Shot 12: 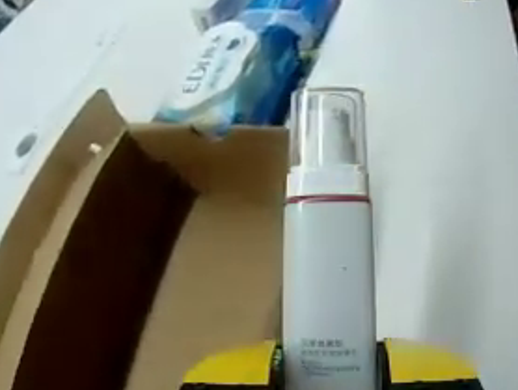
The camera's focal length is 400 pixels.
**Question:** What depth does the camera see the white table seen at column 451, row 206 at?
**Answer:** Somewhere near 10.9 in.

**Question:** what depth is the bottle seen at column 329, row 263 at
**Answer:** 4.5 in from the camera.

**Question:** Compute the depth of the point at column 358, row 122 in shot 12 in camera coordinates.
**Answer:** That's 5.3 in.

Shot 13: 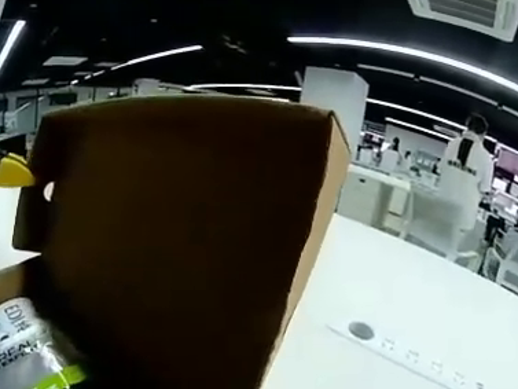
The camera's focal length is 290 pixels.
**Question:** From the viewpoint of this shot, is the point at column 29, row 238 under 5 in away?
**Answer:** no

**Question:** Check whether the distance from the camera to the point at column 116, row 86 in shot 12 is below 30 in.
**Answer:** yes

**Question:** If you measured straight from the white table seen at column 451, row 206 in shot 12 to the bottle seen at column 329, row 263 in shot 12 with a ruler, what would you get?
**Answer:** Looks like 8.0 in.

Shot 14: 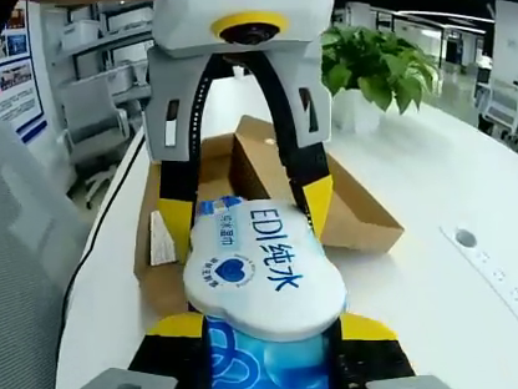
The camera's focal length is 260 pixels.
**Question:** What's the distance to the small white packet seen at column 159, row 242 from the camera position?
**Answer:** Close to 11.0 in.

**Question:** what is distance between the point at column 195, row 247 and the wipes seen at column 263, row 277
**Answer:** About 1.6 in, straight-line.

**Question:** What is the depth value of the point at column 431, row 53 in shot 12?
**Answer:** Maybe 14.6 in.

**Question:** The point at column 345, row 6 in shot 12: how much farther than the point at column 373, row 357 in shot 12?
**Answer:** Roughly 13.9 in farther from the camera.

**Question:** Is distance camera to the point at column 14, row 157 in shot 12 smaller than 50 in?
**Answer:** yes

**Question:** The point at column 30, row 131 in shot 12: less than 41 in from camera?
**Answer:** yes

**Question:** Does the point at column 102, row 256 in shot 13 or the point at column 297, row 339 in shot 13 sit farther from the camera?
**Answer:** That would be the point at column 297, row 339 in shot 13.

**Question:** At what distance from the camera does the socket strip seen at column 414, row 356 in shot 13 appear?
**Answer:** It's roughly 12.5 in from the lens.

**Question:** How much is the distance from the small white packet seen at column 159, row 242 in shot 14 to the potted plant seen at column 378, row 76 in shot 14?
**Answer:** 22.5 in or so.

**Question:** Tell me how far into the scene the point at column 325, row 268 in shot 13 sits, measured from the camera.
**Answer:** Close to 21.5 in.

